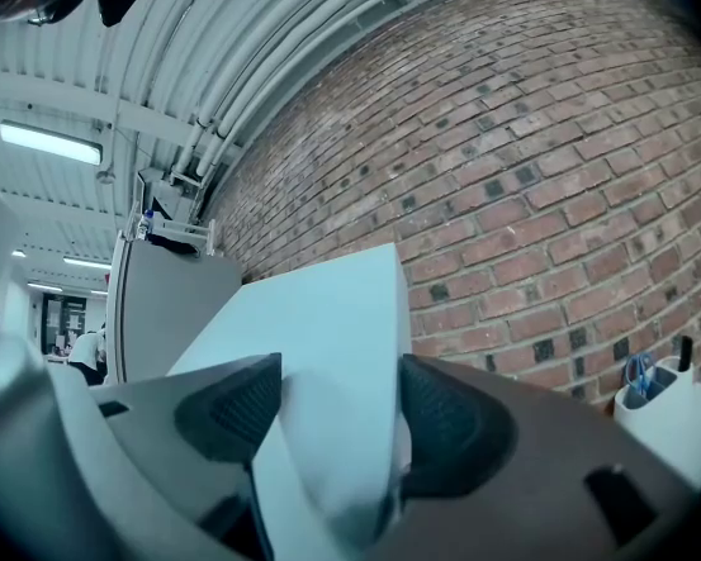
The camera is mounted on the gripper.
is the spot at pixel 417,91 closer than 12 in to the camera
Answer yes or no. No.
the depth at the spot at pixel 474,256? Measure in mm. Approximately 379 mm.
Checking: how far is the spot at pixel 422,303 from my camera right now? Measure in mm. Approximately 442 mm.
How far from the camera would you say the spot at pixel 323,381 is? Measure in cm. Approximately 9.7 cm.
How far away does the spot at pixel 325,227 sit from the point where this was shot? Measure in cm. Approximately 64.5 cm.
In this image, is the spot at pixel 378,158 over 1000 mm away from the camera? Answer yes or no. No.
